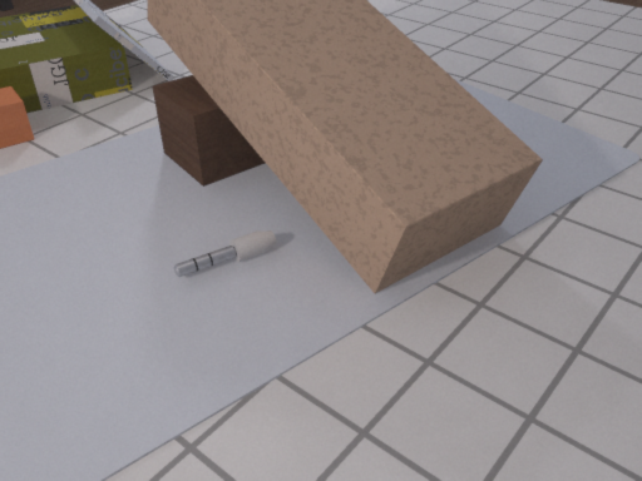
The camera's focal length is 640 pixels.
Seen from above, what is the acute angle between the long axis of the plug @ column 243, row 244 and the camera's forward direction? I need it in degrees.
60°
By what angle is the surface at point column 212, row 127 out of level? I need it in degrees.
90°
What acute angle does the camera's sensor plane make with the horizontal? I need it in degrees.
53°
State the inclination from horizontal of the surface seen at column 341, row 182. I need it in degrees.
90°
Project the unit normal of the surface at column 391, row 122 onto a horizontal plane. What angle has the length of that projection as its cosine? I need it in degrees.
71°
